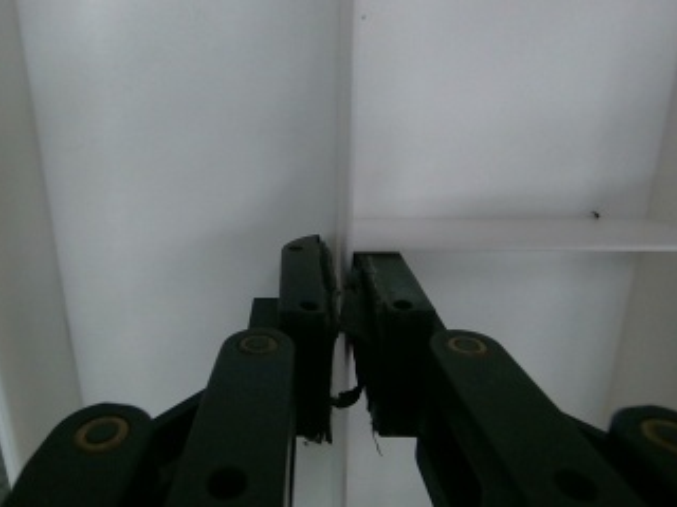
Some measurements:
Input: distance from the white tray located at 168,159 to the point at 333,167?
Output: approx. 4.0 cm
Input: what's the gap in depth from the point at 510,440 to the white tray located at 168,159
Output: approx. 5.3 cm
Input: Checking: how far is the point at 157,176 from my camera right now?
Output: approx. 11.0 cm
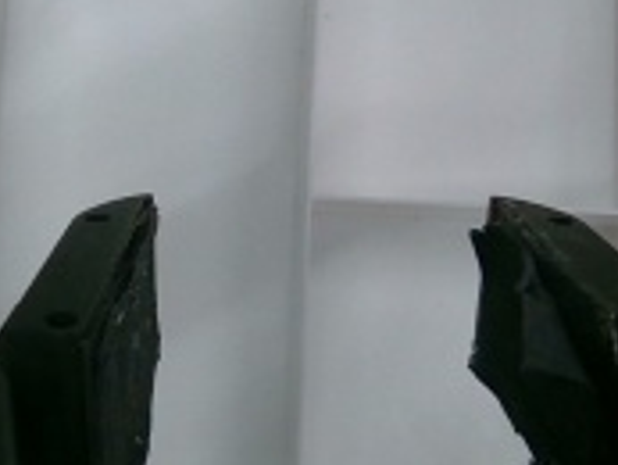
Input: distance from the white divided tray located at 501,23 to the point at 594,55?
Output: approx. 2.4 cm
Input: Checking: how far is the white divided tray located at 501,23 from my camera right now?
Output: approx. 19.1 cm
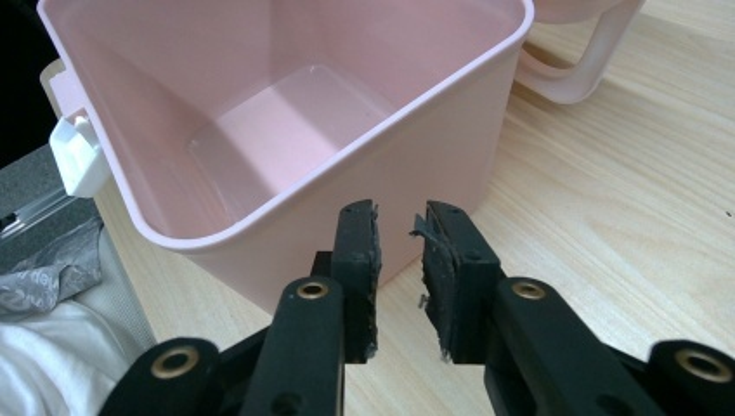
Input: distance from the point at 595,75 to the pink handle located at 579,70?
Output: approx. 0.9 cm
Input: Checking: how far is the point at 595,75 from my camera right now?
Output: approx. 22.2 cm
